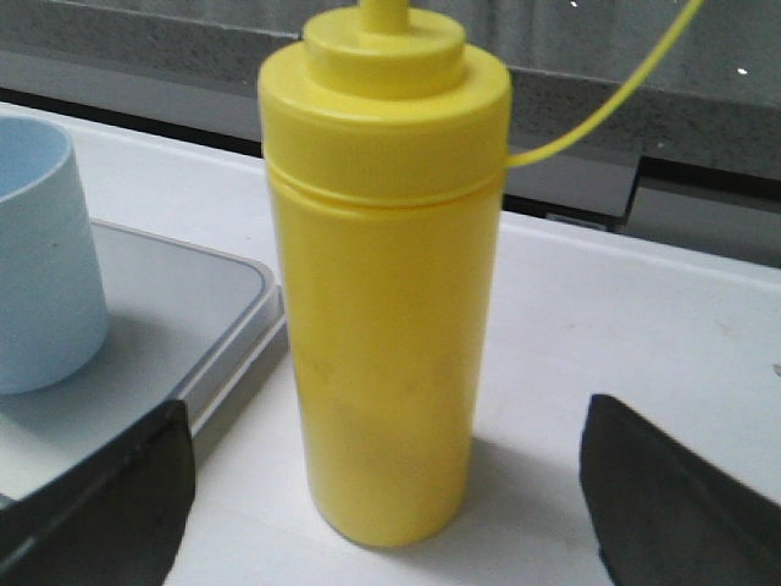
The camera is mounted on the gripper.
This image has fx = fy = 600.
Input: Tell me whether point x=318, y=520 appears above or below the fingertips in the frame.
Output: Below
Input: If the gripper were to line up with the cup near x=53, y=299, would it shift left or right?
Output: Left
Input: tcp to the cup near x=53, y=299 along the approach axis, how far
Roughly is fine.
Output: 9 cm
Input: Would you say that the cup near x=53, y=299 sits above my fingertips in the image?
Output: Yes
